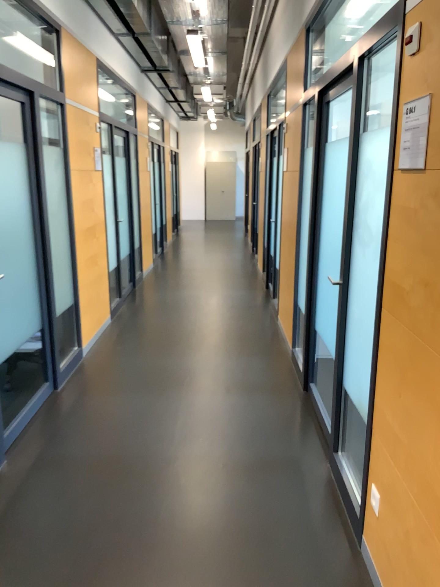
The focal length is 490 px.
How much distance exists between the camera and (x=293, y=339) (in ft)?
13.7

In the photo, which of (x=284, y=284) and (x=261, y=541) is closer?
(x=261, y=541)

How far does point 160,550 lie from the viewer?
2.08 meters

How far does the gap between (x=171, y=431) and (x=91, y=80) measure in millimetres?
3002

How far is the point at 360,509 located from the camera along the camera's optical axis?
6.84 ft

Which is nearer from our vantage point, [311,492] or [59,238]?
[311,492]

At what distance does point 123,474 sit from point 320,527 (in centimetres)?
104

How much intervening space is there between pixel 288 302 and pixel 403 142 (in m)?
2.79

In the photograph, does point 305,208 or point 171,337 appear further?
point 171,337

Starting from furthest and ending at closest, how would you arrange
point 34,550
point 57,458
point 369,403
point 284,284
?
point 284,284, point 57,458, point 34,550, point 369,403

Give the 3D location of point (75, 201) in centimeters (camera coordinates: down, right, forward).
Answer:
(-72, -121, 414)

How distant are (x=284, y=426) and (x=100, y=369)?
163cm

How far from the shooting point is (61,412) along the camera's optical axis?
3230mm

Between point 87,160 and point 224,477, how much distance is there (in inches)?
117

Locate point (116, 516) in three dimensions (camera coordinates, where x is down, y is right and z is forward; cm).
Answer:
(106, -48, 229)

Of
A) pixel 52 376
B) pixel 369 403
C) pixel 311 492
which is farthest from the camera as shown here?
pixel 52 376

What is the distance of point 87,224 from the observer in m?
4.36

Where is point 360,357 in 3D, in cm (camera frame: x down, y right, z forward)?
(30, 61, 211)

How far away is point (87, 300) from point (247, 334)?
1558 millimetres

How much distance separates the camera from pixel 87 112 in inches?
167

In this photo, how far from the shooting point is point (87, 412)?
3240 mm

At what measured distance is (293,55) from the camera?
12.7ft

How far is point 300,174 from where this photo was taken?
3873 mm
